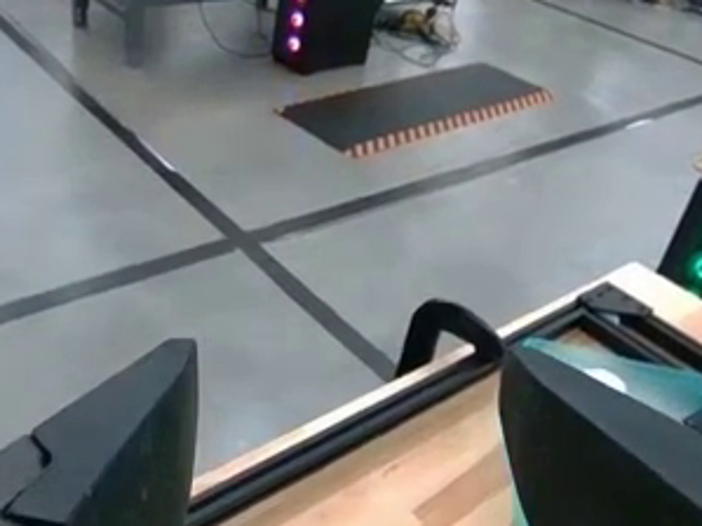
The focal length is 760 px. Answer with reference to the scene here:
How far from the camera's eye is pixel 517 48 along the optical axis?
4.814 m

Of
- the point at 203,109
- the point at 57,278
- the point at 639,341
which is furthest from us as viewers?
the point at 203,109

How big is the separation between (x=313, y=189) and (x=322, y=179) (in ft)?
0.282

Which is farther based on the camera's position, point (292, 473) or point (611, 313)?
point (611, 313)

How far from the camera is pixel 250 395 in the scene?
6.268 ft

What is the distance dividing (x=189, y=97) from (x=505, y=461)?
2978 millimetres

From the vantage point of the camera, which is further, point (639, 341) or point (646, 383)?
point (639, 341)

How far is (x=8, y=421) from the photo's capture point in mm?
1690

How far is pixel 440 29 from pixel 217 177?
2465mm

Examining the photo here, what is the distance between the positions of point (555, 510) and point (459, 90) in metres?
4.079

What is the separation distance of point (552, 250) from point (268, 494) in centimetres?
236.8

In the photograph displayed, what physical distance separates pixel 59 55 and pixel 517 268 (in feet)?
7.798

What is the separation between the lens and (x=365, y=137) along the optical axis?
3.354m

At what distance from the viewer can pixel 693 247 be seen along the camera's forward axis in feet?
7.621

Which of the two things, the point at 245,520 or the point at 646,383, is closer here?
the point at 245,520

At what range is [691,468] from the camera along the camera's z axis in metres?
0.073

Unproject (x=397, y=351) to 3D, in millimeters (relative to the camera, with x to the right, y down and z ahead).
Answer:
(128, 249, 2178)

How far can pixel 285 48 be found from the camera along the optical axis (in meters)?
3.857

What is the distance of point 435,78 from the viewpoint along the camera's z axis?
410.3 cm

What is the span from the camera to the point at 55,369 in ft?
6.087

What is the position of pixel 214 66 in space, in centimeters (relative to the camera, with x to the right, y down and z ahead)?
(-68.4, -97.7, 373.9)

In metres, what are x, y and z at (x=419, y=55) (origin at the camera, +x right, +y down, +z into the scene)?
(0.381, -1.192, 4.390)

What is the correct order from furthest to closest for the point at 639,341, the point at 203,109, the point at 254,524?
1. the point at 203,109
2. the point at 639,341
3. the point at 254,524
